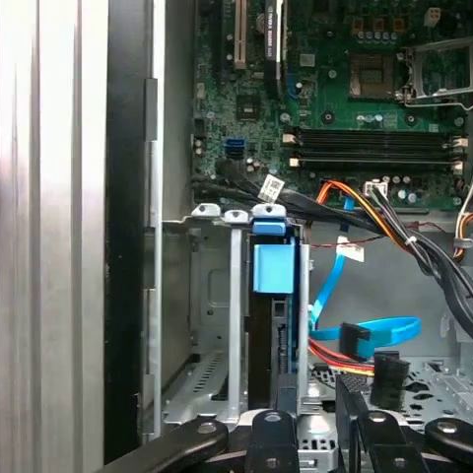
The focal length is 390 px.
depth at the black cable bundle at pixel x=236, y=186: 11.7 inches
